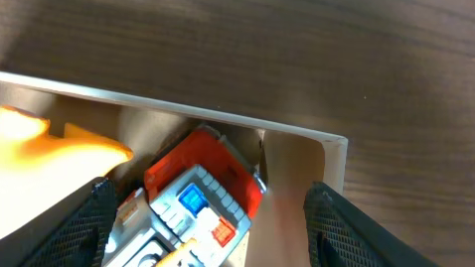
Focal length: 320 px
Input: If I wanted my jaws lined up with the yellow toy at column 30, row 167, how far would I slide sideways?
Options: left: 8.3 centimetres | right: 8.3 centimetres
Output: left: 8.3 centimetres
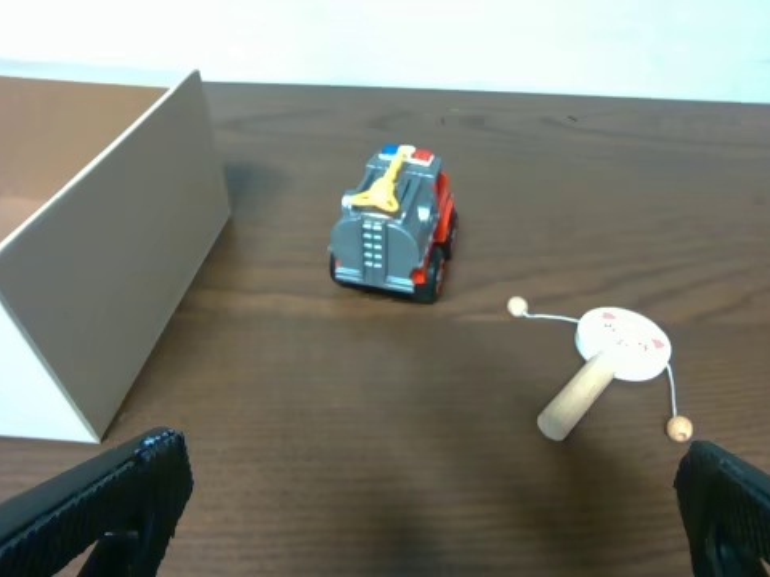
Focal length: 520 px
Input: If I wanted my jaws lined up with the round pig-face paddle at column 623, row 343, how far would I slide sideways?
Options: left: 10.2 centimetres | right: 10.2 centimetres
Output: right: 10.2 centimetres
